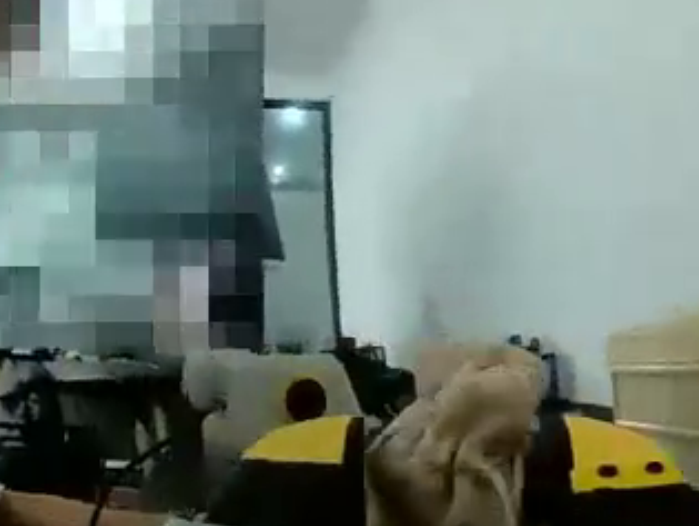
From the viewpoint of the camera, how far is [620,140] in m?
0.60

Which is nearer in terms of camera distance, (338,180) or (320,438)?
(320,438)

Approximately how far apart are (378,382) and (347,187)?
1247mm

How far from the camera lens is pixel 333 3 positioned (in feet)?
6.73

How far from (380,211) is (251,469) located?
181.4cm

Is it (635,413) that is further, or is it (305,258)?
(305,258)

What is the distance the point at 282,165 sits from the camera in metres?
2.84

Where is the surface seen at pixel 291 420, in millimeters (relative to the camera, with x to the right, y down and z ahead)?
(-29, 72, 208)

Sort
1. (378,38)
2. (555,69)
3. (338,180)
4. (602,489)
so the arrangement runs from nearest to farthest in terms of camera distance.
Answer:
(602,489) < (555,69) < (378,38) < (338,180)

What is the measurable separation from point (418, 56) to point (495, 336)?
927 millimetres

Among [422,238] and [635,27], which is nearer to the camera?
[635,27]

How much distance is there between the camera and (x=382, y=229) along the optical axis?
1860 millimetres

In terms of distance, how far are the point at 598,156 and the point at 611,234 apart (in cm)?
13.0

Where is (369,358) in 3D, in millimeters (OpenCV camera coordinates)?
(60, 327, 1597)

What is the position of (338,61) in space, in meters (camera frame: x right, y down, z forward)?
(-0.103, -1.158, 2.560)

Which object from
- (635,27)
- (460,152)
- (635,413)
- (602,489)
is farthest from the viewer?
(460,152)

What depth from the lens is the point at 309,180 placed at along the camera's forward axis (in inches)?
111.69

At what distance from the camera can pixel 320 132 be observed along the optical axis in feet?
9.46

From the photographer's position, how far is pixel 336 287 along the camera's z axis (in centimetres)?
276.2

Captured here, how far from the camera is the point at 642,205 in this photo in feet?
1.88

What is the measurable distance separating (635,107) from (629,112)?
0.051 feet

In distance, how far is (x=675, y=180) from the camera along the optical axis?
0.51 metres

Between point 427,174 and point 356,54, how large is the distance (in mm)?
1183
